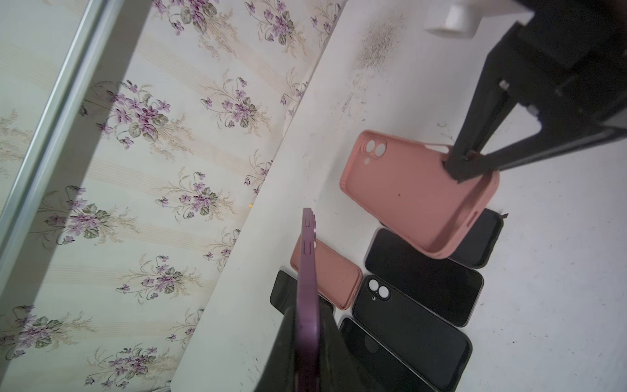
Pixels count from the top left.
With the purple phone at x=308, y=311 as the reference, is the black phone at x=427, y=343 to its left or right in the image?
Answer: Right
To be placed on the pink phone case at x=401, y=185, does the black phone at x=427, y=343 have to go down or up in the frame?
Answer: Up
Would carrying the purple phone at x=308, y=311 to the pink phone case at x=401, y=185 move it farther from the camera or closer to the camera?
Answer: Farther
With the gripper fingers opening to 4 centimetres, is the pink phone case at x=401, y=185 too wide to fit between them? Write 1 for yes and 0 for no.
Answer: 1
